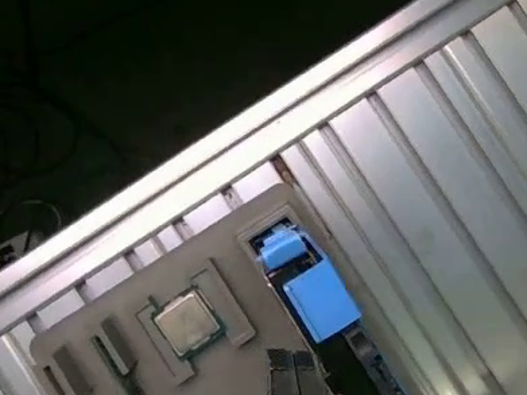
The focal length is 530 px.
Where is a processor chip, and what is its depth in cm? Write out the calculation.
Pixel: (188, 325)
Opposite edges: (164, 338), (210, 309)
Size in pixels = √((210 − 164)² + (338 − 309)²) = 54 px
Actual size ≈ 3.5 cm
Distance from the camera = focal length × actual size ÷ size in pixels = 530 × 3.5 ÷ 54 = 34.4 cm
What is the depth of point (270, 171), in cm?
36.7
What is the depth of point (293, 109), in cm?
37.1
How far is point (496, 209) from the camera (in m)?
0.368
